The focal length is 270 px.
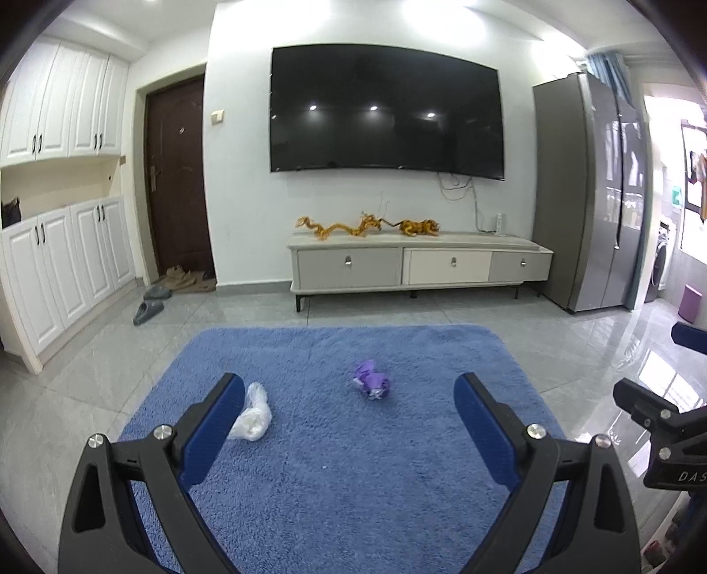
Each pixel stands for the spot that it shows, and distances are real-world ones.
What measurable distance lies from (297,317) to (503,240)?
1.46 metres

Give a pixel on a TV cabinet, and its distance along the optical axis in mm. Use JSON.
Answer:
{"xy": [419, 264], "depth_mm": 1560}

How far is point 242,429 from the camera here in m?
0.26

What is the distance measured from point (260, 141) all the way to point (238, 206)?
45.4 centimetres

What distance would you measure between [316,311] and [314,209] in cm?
64.1

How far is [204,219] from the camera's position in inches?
85.29

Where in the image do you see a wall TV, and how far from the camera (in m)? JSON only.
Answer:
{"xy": [386, 111], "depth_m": 1.364}

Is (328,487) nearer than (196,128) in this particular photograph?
Yes

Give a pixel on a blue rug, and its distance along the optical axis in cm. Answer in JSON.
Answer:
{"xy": [354, 476], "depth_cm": 23.6}

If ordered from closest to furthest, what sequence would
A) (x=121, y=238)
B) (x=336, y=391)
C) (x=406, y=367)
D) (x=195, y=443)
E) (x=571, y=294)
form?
(x=195, y=443) → (x=336, y=391) → (x=406, y=367) → (x=571, y=294) → (x=121, y=238)

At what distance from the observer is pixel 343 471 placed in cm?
24.2

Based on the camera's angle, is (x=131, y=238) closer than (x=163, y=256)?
Yes

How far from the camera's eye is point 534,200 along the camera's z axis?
67.24 inches

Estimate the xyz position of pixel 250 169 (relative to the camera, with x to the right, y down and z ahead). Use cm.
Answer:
(-63.0, -81.9, 151.2)

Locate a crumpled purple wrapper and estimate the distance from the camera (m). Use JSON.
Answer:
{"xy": [372, 380], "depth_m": 0.333}

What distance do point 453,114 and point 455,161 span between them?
13.25 inches

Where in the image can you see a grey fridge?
(592, 190)

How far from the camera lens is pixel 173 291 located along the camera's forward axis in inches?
76.20

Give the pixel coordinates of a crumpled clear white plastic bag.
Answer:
(253, 414)

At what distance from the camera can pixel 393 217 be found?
5.607ft

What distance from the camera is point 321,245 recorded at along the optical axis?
57.16 inches

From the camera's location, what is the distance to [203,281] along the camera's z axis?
6.750 feet

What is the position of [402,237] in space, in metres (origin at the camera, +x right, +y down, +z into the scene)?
(0.314, -0.360, 1.570)
